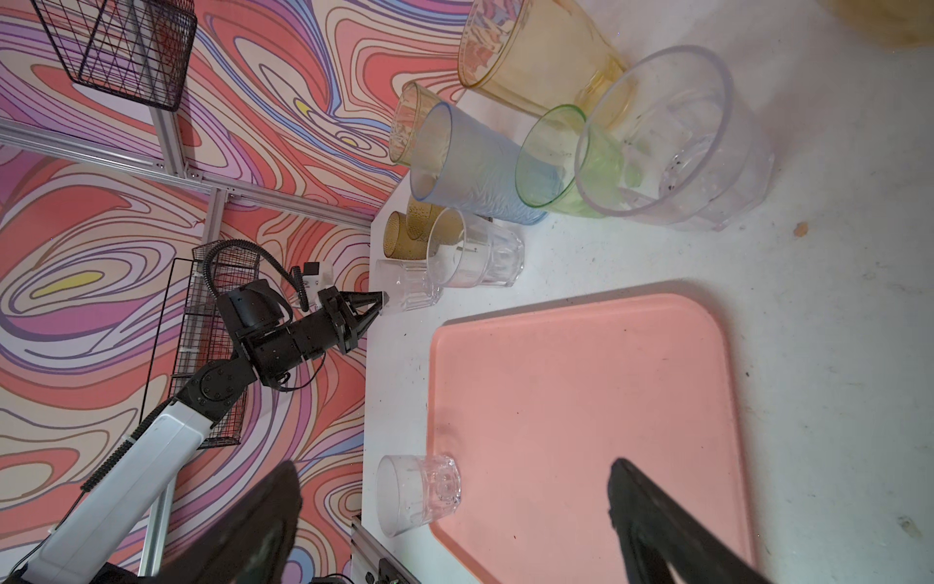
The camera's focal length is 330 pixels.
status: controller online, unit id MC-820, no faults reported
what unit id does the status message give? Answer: MC-820
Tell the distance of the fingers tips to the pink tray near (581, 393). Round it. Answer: About 9 inches.
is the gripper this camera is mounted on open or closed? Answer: it's open, with its two dark fingers spread wide apart.
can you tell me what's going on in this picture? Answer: a robot's wrist camera looks over a white table with a pink tray and a bunch of clear and tinted cups, with another robot arm in front of a swirly colorful backdrop.
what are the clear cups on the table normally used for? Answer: holding drinks
